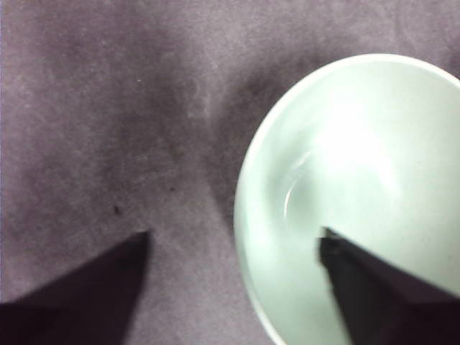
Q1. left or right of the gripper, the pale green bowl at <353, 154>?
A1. right

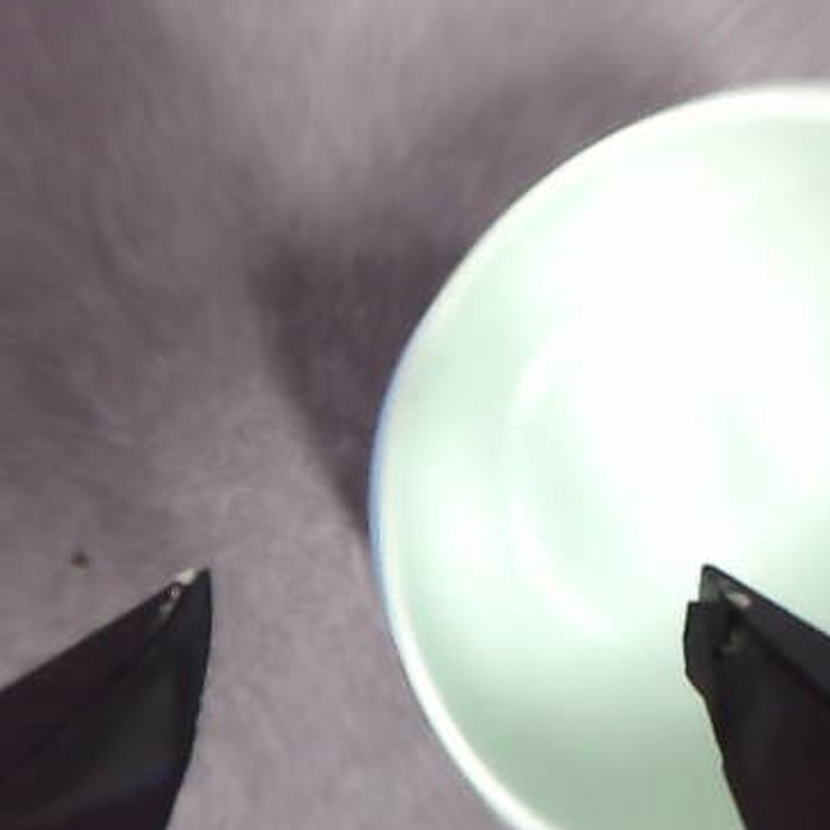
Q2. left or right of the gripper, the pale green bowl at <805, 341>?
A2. right

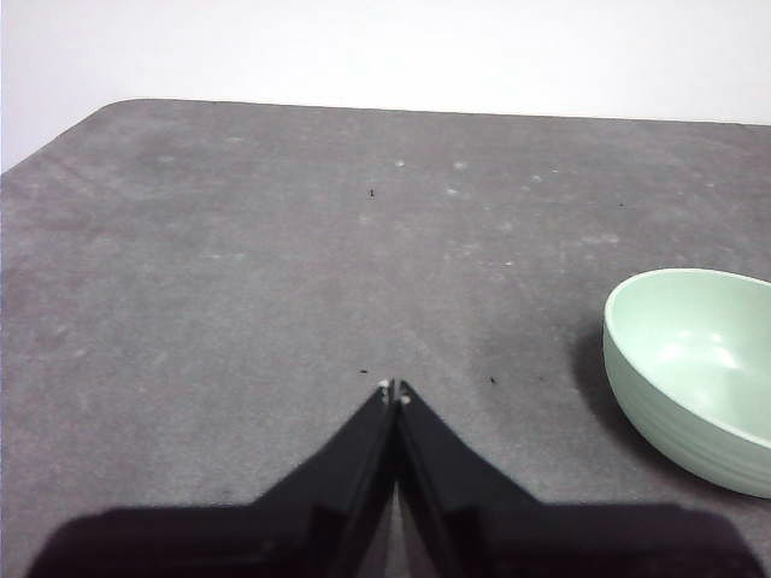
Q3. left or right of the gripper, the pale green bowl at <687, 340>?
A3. right

